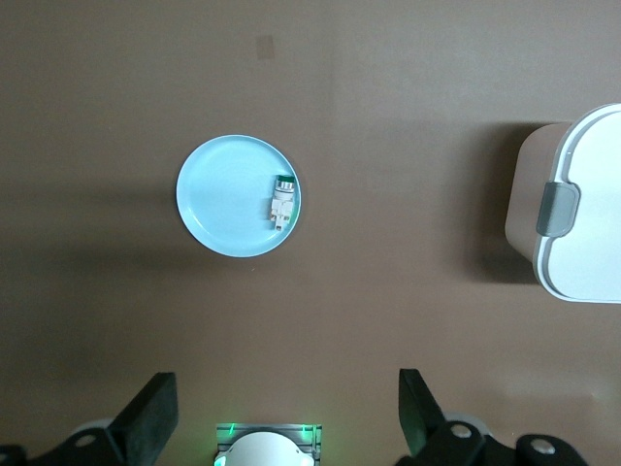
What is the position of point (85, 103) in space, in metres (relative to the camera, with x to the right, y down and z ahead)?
(-0.327, -0.191, 0.534)

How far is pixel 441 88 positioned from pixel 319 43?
185mm

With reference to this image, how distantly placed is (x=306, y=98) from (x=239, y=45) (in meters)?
0.115

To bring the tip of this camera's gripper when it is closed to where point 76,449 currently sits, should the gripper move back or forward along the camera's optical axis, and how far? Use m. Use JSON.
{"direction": "back", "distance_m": 0.065}

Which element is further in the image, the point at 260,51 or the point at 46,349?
the point at 46,349

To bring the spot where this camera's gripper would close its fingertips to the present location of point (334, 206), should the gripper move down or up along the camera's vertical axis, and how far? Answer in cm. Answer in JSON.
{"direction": "up", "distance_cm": 11.0}

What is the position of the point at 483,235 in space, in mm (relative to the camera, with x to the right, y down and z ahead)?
(274, -2, 604)

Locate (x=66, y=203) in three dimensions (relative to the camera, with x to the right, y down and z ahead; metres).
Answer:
(-0.381, -0.052, 0.575)

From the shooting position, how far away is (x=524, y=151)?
0.538m

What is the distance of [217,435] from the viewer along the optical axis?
2.328 feet

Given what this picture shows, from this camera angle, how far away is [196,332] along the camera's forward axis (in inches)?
25.34

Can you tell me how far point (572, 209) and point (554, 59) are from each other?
24.4cm

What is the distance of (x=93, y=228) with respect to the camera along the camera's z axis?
58.7 cm

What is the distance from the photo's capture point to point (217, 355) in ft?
2.159

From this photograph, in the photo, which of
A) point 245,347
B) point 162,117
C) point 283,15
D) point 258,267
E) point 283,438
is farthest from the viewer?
point 283,438

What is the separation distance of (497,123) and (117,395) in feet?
2.580

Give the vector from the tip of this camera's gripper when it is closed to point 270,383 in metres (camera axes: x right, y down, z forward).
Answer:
(-0.068, 0.203, 0.513)

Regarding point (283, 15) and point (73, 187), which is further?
point (73, 187)

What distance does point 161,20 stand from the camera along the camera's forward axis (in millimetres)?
505

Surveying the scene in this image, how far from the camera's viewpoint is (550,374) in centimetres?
68.1

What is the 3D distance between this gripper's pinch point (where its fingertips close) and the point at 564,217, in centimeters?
41.6

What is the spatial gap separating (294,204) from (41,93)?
39.1 cm

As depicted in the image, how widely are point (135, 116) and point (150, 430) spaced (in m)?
0.519

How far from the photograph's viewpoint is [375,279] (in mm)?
622

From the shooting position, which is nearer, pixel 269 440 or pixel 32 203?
pixel 32 203

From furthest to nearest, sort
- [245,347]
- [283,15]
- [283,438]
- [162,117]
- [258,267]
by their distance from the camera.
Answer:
[283,438] → [245,347] → [258,267] → [162,117] → [283,15]

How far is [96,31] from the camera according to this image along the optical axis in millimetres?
508
